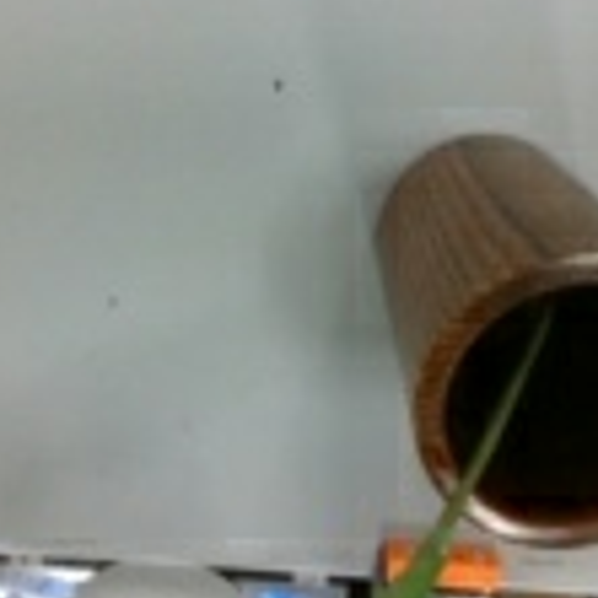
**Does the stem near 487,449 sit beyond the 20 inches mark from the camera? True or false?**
False

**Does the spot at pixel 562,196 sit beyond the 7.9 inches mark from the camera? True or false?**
True

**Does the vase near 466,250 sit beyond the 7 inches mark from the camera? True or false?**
True

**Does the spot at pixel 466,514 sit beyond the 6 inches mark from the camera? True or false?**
True

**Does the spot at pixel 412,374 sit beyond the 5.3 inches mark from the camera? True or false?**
True

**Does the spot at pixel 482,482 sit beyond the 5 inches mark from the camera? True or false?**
True

